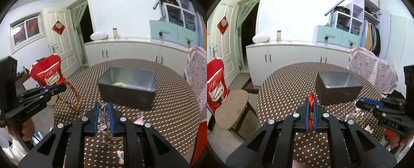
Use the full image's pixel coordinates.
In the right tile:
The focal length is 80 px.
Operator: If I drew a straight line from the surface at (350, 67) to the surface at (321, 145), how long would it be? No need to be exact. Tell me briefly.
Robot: Roughly 1160 mm.
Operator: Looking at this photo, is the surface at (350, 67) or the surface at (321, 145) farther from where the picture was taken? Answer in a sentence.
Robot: It's the surface at (350, 67).
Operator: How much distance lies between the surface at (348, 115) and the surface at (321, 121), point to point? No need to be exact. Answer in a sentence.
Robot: The distance is about 164 mm.
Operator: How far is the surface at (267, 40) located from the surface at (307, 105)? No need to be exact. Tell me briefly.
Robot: Best guess: 1462 mm.
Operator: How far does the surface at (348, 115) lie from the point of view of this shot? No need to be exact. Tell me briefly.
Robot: Depth: 190 mm.
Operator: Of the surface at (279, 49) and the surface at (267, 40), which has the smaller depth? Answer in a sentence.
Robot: It looks like the surface at (279, 49) is nearer.
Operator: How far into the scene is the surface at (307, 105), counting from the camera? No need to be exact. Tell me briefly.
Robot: Maybe 98 mm.
